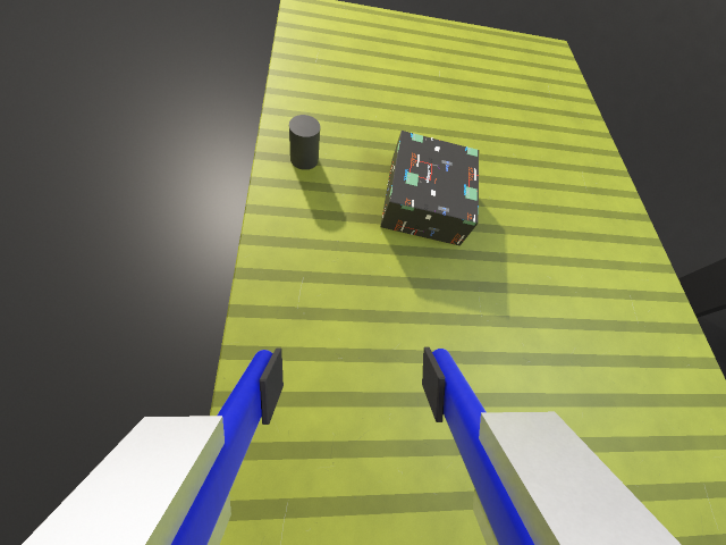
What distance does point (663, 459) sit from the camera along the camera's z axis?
1.307ft

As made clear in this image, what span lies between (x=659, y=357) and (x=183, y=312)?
4.178 feet

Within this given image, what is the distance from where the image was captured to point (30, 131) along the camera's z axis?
143.9 cm

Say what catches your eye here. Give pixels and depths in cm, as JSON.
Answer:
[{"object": "box", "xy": [432, 190], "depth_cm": 44.8}, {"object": "cylinder", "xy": [304, 141], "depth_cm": 45.7}]

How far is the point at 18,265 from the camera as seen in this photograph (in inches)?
46.89

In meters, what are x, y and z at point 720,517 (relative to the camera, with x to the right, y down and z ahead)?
(0.396, 0.271, 0.380)

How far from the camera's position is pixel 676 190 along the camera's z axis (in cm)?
194.6

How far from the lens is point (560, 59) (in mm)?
759

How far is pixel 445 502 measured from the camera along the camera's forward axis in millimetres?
344

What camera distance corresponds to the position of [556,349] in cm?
44.0

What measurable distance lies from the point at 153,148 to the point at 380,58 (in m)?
1.278

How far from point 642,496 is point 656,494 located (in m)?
0.018

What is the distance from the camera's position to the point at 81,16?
180.0 centimetres

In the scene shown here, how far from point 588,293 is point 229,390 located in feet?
1.591

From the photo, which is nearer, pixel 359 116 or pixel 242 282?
pixel 242 282

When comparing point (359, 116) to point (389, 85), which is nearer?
point (359, 116)

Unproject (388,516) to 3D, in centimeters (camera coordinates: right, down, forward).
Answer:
(2.5, 23.5, 33.1)

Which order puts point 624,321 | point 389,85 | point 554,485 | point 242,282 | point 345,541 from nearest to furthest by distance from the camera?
point 554,485 → point 345,541 → point 242,282 → point 624,321 → point 389,85
